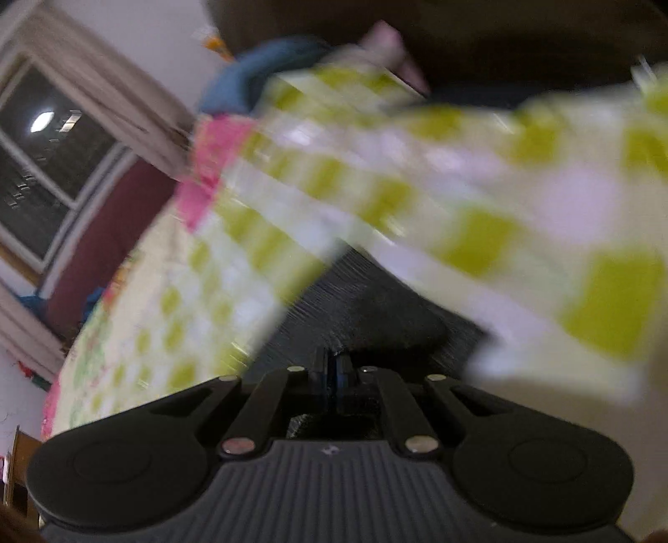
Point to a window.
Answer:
[42,166]

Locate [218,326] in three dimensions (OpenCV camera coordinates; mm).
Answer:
(-131, 59, 358)

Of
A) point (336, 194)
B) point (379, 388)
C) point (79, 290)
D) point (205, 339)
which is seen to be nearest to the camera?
point (379, 388)

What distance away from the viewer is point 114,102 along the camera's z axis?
1412 millimetres

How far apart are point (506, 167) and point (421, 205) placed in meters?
0.080

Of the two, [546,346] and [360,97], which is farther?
[360,97]

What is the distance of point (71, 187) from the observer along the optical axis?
1687 mm

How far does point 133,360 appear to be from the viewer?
0.515 metres

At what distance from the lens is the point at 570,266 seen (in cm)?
13.8

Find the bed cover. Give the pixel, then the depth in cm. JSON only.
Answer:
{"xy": [459, 188], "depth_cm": 23.1}

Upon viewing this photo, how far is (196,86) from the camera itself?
1.728m

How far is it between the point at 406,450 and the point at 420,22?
543 mm

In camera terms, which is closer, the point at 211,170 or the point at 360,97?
the point at 360,97

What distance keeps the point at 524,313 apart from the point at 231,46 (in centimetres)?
127.8

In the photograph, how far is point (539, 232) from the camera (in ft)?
0.532

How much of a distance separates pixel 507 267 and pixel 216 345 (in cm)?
30.5

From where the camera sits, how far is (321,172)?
1.196ft

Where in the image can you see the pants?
(368, 301)

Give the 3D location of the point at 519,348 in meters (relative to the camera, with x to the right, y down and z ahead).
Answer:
(0.102, 0.038, 0.141)

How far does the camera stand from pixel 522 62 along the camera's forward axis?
282mm
